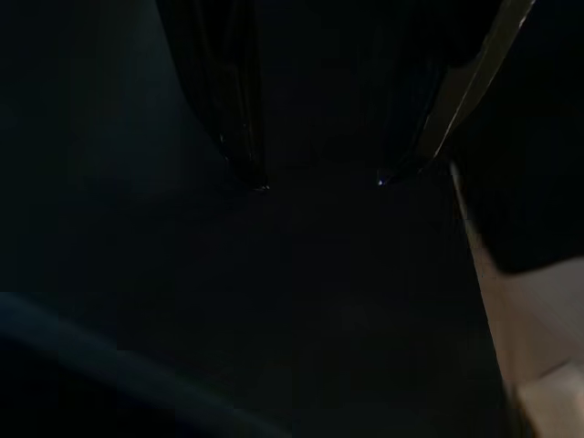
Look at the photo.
What's the z-distance of point (76, 329) from the camera? Answer in a sentence.
Point (76, 329) sits 79 mm from the camera.
What's the depth to point (230, 143)? Answer in a sentence.
The depth of point (230, 143) is 81 mm.
What's the distance from my viewpoint to point (144, 374)? Answer in a sentence.
The camera is separated from point (144, 374) by 81 mm.
